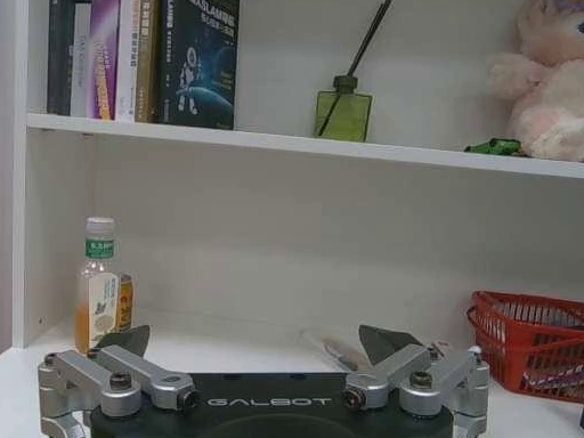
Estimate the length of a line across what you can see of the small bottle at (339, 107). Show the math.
Real span ≈ 8.4 cm
Endpoints: (317, 105), (370, 110)
Apparent span = sqrt((370 - 317)^2 + (110 - 105)^2) = 53 px
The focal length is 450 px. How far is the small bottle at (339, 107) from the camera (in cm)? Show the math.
Depth = focal length * real span / apparent span = 450 * 8.4 / 53 = 71.3 cm
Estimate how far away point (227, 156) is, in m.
0.787
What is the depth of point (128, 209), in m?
0.834
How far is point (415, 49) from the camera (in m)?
0.737
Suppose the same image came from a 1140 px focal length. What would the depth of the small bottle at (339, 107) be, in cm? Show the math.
Depth = focal length * real span / apparent span = 1140 * 8.4 / 53 = 180.7 cm
